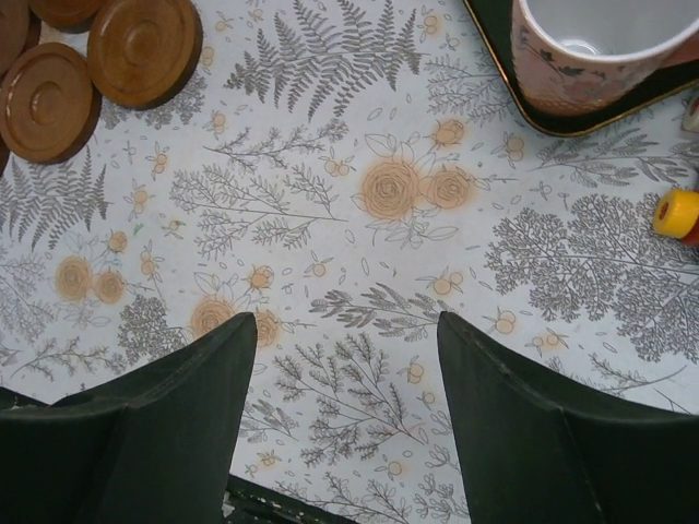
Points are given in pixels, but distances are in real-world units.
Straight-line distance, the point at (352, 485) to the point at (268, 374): 0.099 m.
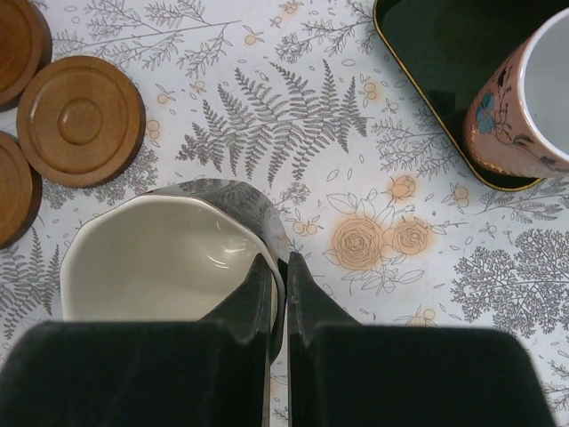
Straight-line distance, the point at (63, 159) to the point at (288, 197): 0.191 m.
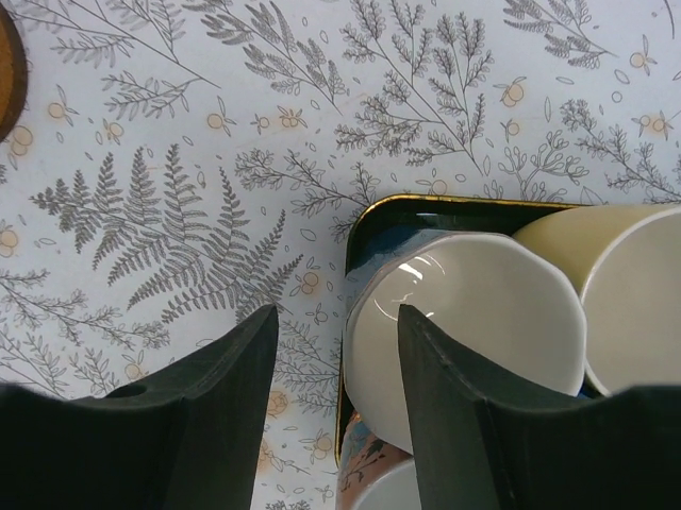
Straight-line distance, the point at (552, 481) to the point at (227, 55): 0.245 m.
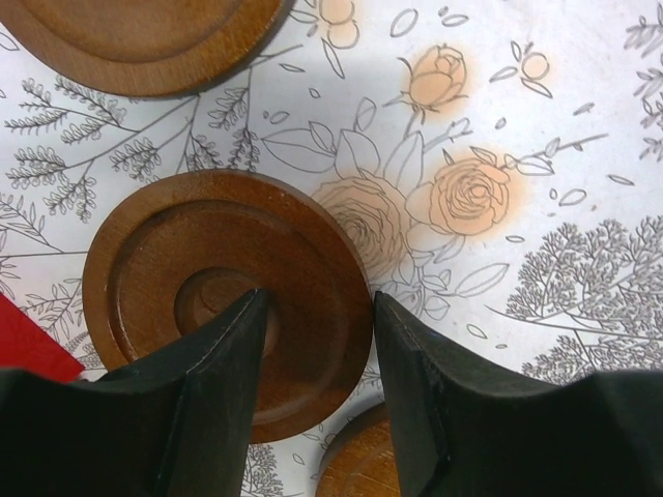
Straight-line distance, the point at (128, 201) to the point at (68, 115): 0.041 m.
